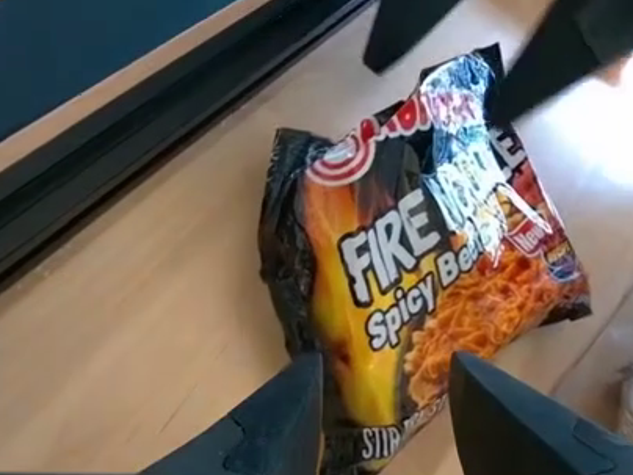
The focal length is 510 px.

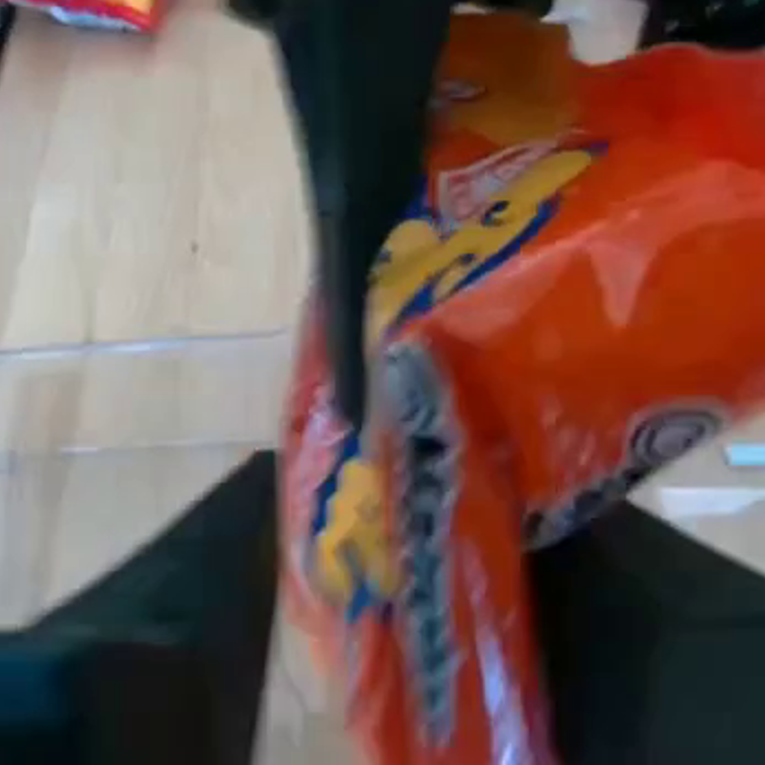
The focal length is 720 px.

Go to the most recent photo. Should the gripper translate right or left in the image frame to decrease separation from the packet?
Left
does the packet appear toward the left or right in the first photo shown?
Right
